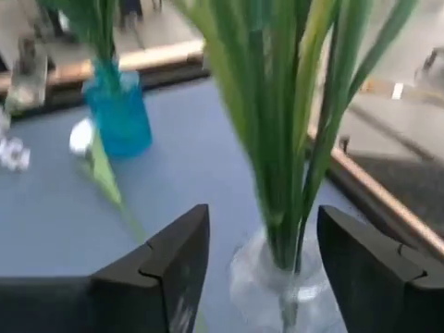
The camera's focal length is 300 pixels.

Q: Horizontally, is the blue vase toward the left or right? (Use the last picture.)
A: left
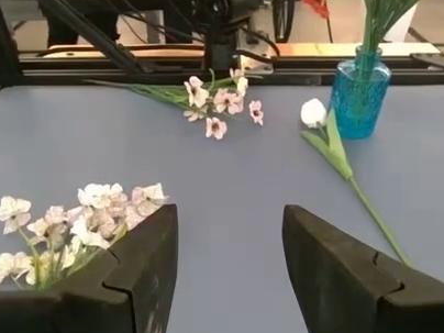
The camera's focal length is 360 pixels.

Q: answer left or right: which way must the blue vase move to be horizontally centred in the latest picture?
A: left
